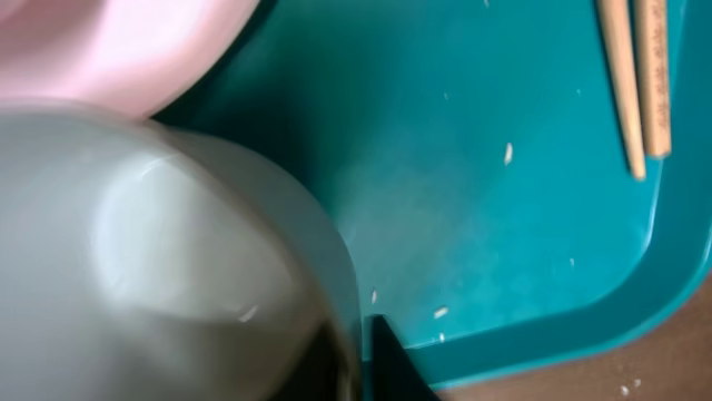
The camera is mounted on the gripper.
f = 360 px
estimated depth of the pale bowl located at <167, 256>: 12 cm
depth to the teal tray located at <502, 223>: 15 cm
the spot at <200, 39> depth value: 10 cm
